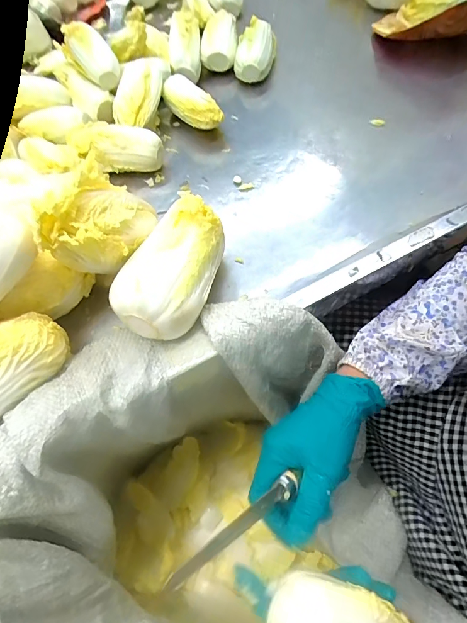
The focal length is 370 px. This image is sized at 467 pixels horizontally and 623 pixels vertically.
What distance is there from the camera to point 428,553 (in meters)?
0.389

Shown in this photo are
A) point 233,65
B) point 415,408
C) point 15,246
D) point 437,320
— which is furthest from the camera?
point 233,65

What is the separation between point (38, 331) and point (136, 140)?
0.848ft

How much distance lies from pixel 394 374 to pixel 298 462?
0.113 m

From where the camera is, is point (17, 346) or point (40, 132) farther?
point (40, 132)

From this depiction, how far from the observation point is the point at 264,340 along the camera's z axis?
317 millimetres

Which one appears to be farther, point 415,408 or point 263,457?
point 415,408

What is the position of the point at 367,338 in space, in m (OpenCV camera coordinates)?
(0.122, 0.024, 0.322)

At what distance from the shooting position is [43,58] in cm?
62.4

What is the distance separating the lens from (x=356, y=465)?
1.309 ft

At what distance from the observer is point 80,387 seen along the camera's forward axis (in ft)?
0.984

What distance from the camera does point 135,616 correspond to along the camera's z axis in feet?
1.349

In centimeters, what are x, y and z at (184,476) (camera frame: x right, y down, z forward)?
(-7.1, 24.3, 54.1)

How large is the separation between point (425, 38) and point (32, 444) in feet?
2.255

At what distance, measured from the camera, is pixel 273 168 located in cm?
45.2

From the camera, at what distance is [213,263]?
0.335m

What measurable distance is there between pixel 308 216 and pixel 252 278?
0.100 meters

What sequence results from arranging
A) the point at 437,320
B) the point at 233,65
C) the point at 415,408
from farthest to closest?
the point at 233,65, the point at 415,408, the point at 437,320

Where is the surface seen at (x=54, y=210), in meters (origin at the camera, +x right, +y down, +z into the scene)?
(-0.125, -0.071, 0.269)

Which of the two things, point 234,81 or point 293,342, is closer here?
point 293,342

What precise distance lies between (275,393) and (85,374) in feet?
0.590

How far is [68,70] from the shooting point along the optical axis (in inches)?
20.38

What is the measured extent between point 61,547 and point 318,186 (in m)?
0.458
